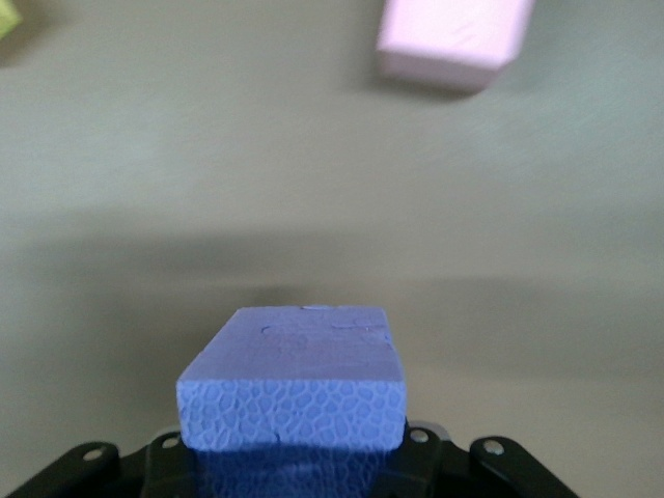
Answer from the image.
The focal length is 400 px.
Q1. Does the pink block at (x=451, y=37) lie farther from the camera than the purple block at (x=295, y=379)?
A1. Yes.

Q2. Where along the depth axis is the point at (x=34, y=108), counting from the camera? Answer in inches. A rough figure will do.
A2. 12in.

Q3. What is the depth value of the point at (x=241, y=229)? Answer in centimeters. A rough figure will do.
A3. 28cm.

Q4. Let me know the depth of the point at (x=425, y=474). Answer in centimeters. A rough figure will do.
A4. 9cm.

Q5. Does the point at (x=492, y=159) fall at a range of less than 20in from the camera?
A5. Yes.

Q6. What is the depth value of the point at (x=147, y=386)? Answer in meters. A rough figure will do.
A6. 0.32m.

